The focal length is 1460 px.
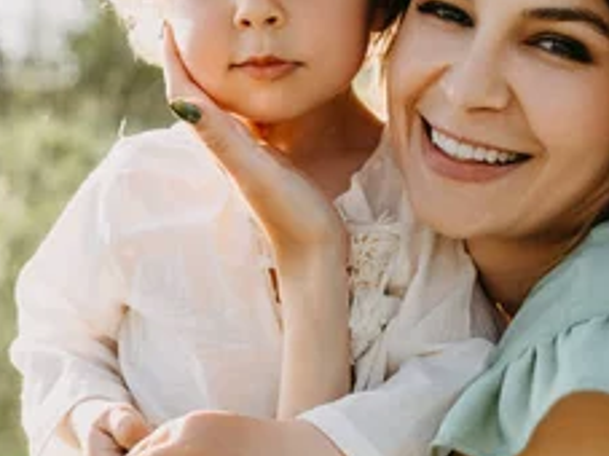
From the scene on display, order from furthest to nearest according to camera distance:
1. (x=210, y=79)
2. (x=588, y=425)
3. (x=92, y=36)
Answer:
(x=92, y=36) > (x=210, y=79) > (x=588, y=425)

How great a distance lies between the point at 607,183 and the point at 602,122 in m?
0.13

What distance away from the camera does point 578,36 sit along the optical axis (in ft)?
6.18

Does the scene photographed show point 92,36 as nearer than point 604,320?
No

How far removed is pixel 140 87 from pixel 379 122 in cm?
948

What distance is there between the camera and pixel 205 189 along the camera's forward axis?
6.83 ft

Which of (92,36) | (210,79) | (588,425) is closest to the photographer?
(588,425)

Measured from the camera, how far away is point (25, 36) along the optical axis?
1344cm

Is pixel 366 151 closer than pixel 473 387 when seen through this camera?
No

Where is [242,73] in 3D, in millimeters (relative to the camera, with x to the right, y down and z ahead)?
(-86, -214, 2021)

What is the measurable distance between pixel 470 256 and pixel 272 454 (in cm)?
48

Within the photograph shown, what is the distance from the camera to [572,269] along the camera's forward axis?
6.01 feet

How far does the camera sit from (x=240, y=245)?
204cm

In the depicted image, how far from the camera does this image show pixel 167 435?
1.73 meters

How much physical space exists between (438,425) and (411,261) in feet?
0.84

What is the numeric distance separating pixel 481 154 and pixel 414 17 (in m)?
0.22

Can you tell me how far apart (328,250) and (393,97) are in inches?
10.2

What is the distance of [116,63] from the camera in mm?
11467

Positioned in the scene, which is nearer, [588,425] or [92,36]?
[588,425]

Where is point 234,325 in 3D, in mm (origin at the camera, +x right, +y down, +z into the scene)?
(-96, 135, 2012)

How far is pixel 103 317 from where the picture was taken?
2.11m

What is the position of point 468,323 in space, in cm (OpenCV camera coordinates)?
(22, 13, 199)

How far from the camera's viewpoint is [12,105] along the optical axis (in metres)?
13.5
